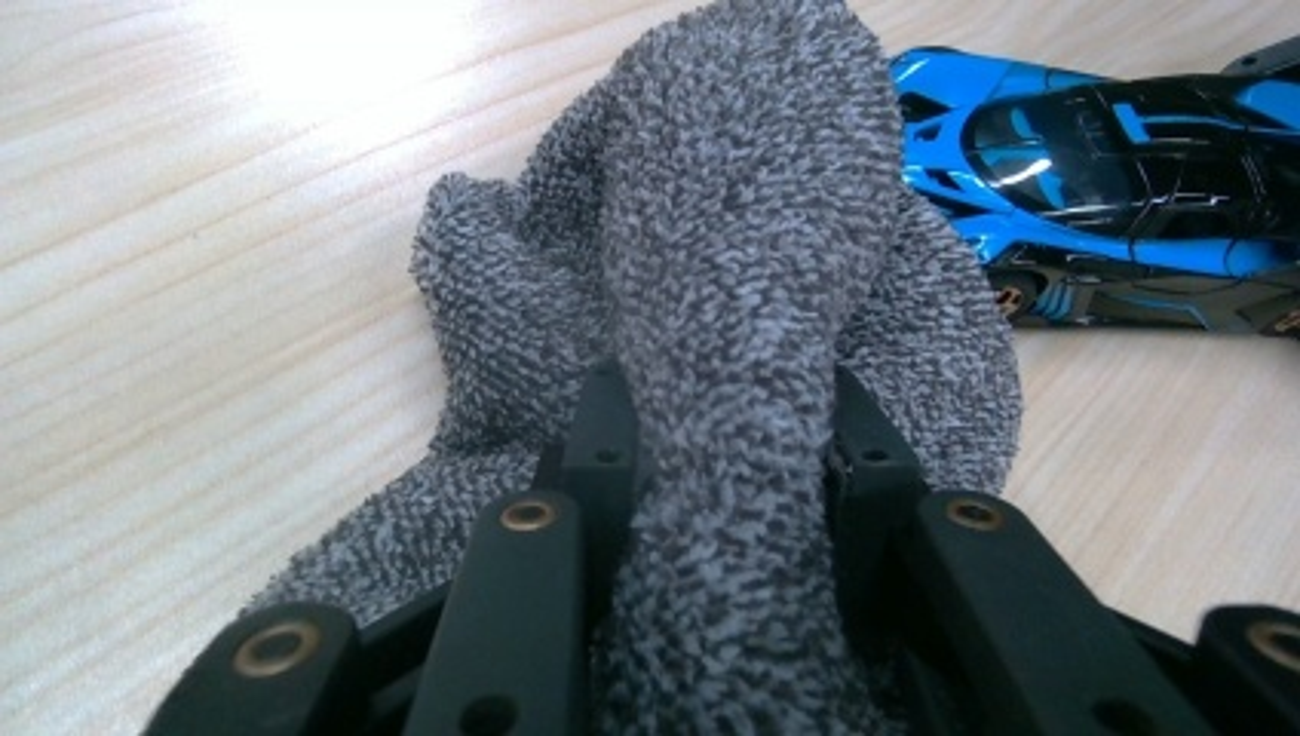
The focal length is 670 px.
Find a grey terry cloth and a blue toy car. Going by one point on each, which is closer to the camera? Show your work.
Grey terry cloth: at (709, 243), depth ≈ 7.9 cm
Blue toy car: at (1111, 185), depth ≈ 14.3 cm
Depths: 7.9 < 14.3
Answer: grey terry cloth
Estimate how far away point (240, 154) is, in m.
0.145
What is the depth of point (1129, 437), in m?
0.148
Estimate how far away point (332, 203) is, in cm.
14.3
